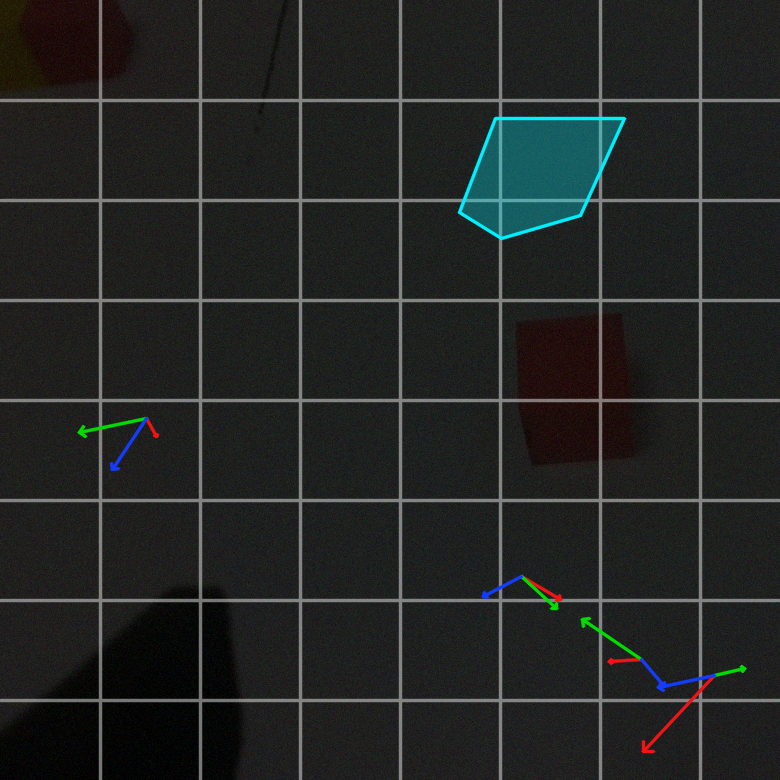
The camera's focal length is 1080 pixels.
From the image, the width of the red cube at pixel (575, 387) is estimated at 0.039m.
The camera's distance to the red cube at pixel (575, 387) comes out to 0.367m.
